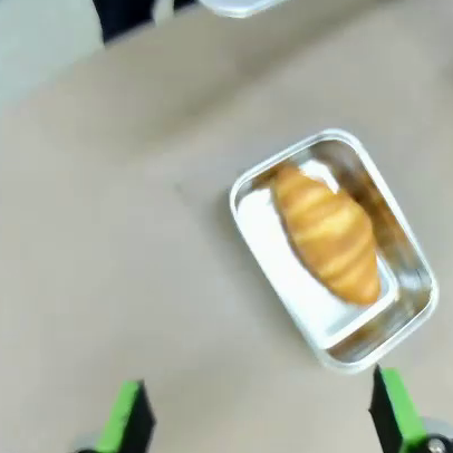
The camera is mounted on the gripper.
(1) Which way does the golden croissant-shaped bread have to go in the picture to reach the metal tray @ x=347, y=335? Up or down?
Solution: down
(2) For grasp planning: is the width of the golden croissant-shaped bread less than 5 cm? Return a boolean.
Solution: false
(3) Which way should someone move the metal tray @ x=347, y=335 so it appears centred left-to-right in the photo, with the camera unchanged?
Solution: left
